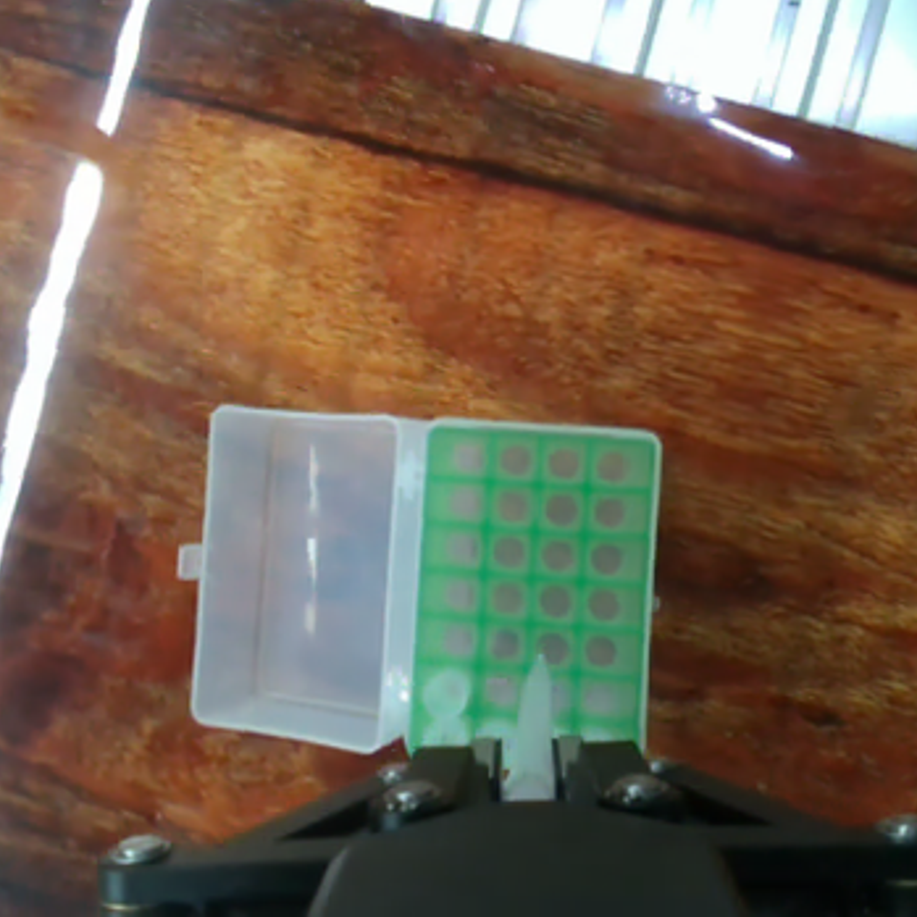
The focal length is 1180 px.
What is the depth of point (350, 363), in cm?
56.8
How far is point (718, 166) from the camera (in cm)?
56.2
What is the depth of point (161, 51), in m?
0.57
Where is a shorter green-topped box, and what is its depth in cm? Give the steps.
Position in the image: (424, 553)
Opposite edges: (408, 739), (426, 422)
Size in the image = √((426 - 408)² + (739 - 422)²) = 318 px
Physical size ≈ 11.4 cm
Distance = focal length × physical size / size in the image = 1180 × 11.4 / 318 = 42.3 cm
